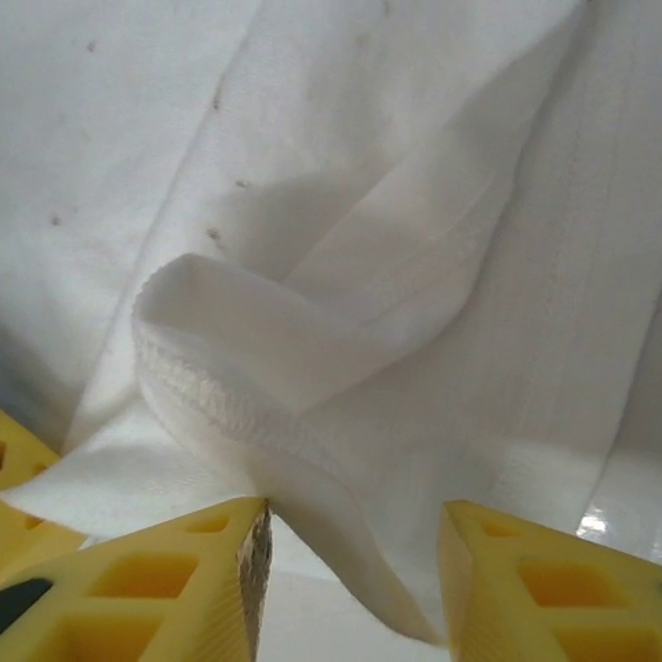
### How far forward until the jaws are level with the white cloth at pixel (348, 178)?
0.047 metres

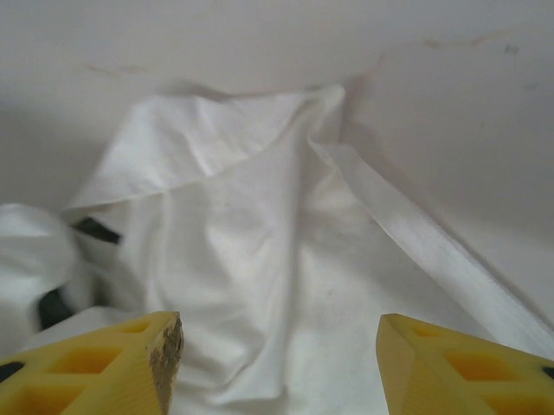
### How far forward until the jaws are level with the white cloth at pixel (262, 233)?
0.097 metres

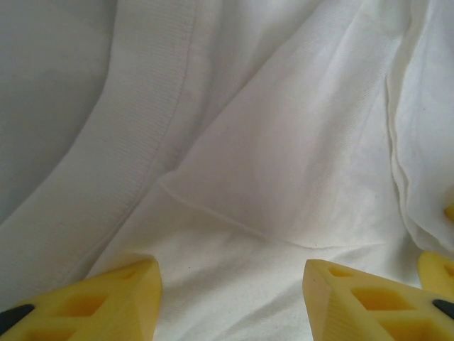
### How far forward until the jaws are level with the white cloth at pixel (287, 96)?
0.038 metres

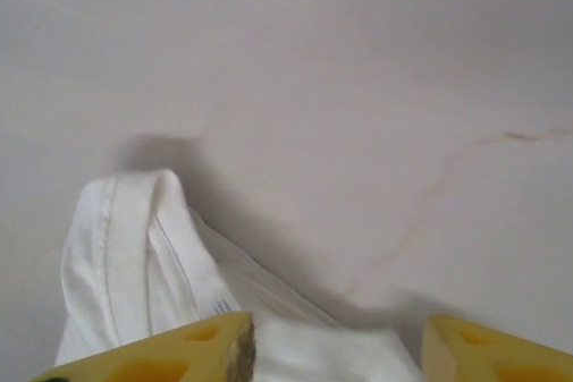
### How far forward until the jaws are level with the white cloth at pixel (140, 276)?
0.111 metres

